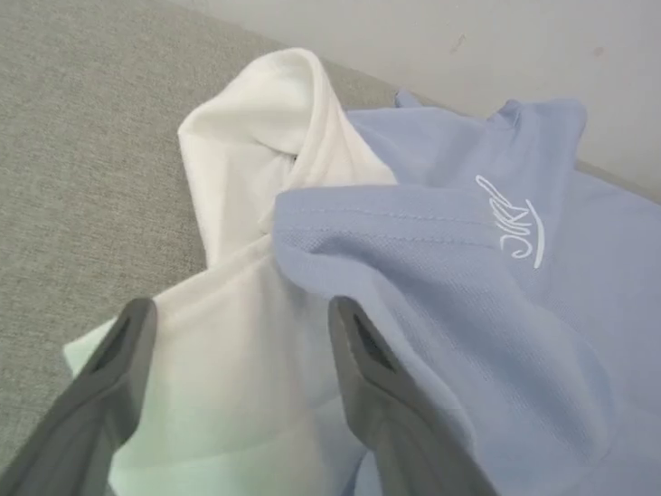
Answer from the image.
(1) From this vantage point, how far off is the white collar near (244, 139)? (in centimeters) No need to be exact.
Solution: Approximately 20 cm.
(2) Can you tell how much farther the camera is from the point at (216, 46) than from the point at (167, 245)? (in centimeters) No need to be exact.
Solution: Approximately 11 cm.
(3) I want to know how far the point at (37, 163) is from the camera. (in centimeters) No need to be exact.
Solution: Approximately 17 cm.
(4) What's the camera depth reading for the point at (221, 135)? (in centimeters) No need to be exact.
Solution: Approximately 19 cm.
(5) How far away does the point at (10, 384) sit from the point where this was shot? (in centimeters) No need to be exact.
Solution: Approximately 12 cm.
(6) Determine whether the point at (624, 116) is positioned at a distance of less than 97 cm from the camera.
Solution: Yes.
